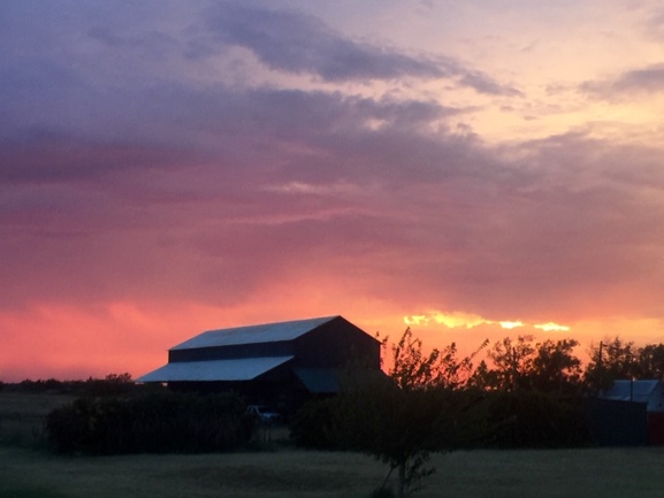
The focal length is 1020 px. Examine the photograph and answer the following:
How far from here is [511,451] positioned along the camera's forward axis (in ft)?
170

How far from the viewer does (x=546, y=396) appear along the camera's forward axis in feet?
191

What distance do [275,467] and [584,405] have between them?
92.1ft

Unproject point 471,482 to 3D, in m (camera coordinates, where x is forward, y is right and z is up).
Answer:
(32.50, 4.41, -7.41)

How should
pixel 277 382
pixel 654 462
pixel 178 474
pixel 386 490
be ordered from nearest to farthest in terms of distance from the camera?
pixel 386 490 < pixel 178 474 < pixel 654 462 < pixel 277 382

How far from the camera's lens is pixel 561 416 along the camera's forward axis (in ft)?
189

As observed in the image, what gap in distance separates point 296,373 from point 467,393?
45930 millimetres

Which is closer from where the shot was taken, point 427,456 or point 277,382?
point 427,456

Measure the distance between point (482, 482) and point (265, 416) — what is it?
3660 centimetres

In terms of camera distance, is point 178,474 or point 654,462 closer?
point 178,474

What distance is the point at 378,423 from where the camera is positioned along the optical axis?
2626cm

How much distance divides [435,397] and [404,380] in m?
0.92

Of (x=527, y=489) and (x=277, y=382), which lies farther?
(x=277, y=382)

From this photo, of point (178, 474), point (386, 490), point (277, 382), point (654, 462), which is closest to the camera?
point (386, 490)

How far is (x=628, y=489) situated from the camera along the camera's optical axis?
99.3 ft

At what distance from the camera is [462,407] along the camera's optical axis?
26.8 m

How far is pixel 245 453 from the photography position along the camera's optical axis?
46021 millimetres

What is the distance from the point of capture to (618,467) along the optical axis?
39.6 meters

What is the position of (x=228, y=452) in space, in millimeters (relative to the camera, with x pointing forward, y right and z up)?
(46919, -4750, -9347)

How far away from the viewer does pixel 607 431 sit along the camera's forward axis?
2325 inches

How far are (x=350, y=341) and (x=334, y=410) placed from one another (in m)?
47.1

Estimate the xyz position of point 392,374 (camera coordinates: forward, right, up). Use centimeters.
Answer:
(2704, 161, -331)

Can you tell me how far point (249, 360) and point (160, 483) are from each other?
4807cm
